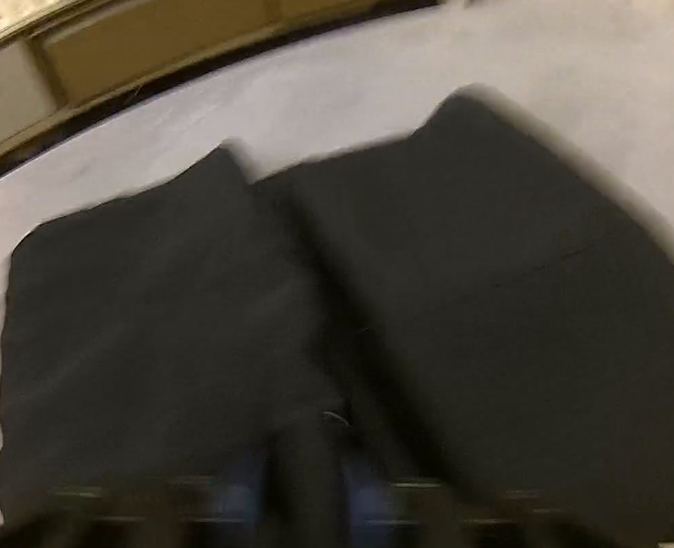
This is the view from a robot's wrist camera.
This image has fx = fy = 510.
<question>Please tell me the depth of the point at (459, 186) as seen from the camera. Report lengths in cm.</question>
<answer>Approximately 25.3 cm</answer>
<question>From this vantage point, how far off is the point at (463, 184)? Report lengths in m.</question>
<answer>Approximately 0.254 m</answer>
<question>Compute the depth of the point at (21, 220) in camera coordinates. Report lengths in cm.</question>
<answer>Approximately 30.2 cm</answer>
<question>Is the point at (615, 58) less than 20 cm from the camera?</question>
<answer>No</answer>
